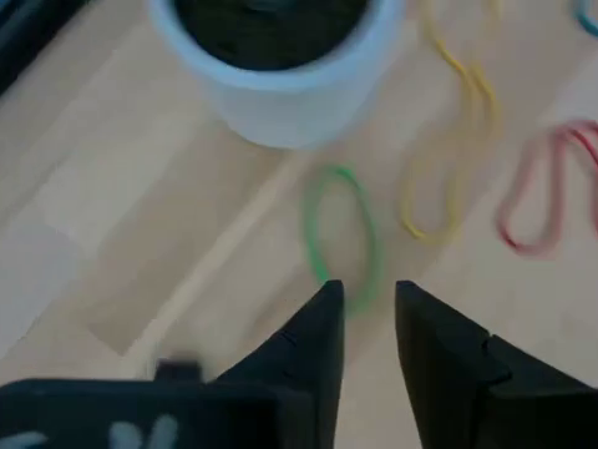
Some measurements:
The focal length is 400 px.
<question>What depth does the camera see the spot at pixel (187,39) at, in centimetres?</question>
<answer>I'd estimate 14.9 centimetres.</answer>
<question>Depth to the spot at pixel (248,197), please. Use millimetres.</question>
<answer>Somewhere near 215 millimetres.</answer>
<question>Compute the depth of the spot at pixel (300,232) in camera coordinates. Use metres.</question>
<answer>Approximately 0.211 metres.</answer>
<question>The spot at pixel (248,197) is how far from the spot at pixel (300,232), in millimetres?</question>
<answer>Roughly 33 millimetres in a straight line.</answer>
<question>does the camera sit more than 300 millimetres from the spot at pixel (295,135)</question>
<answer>no</answer>
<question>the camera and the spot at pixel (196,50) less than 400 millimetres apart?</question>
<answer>yes</answer>
